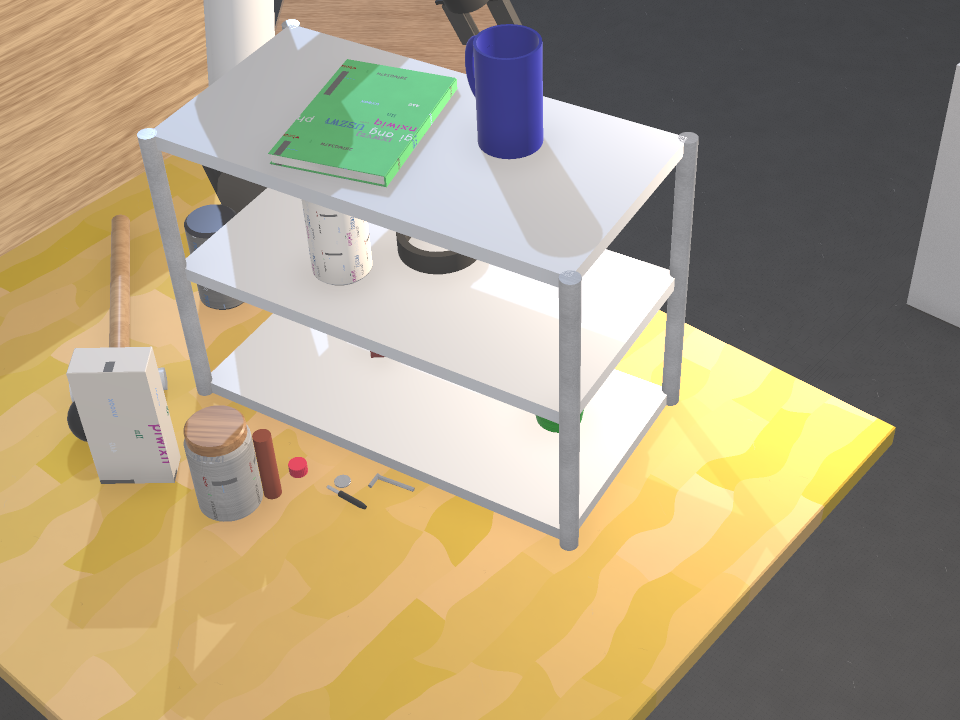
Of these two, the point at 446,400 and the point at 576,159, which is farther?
the point at 446,400

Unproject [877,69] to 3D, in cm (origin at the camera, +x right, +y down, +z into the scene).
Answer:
(93.1, -68.0, 340.6)

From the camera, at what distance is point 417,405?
1.67 metres

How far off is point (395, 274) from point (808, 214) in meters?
1.64

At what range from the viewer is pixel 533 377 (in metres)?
1.45

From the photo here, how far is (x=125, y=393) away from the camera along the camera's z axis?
152.4 centimetres

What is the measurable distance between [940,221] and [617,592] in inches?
56.01

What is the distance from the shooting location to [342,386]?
66.88 inches

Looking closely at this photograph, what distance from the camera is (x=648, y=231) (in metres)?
2.99

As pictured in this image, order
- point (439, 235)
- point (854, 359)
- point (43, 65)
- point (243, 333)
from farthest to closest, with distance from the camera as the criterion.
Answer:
point (854, 359) > point (43, 65) > point (243, 333) > point (439, 235)

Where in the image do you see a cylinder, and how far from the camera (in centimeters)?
[267,463], 155.6 centimeters

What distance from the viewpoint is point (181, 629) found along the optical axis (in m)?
1.47

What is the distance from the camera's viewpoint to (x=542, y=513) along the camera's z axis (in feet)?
5.06

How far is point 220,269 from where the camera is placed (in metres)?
1.59

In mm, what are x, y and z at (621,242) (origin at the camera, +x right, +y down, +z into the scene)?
(288, -239, 2963)

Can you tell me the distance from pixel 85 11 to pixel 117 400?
2.231ft

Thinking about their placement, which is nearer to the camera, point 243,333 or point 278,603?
point 278,603

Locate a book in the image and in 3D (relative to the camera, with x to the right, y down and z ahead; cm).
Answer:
(364, 122), at (-11.6, -23.8, 145.9)

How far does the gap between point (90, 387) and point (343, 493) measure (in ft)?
0.95
